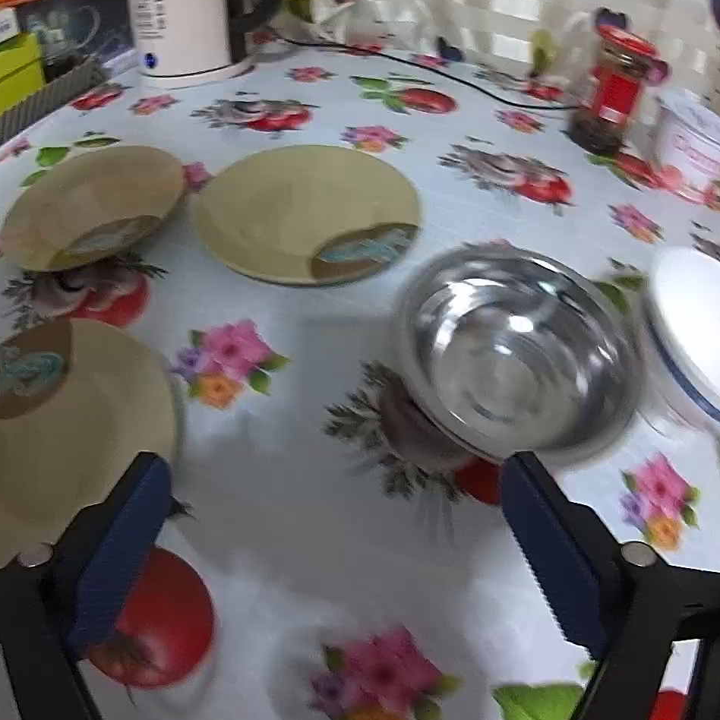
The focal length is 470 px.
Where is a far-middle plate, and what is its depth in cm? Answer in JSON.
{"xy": [301, 216], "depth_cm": 31.2}
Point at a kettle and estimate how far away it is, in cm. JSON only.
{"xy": [191, 23], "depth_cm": 40.9}
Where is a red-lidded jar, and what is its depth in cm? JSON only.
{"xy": [626, 58], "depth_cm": 31.9}
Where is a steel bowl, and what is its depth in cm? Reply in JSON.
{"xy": [516, 356], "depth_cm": 24.6}
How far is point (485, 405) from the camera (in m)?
0.228
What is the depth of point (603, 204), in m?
0.349
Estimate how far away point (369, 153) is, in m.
0.368
